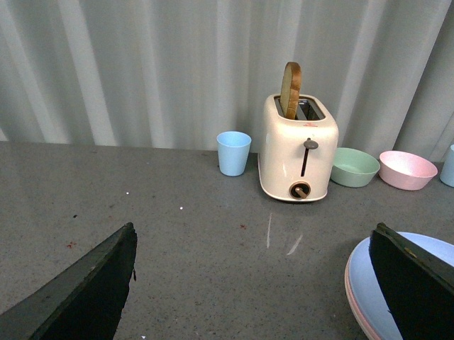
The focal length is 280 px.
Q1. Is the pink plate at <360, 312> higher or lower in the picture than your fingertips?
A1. Lower

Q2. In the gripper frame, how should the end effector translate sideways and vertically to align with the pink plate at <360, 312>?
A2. Right: 6.0 in / down: 9.8 in

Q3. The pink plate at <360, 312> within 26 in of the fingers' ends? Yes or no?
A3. Yes

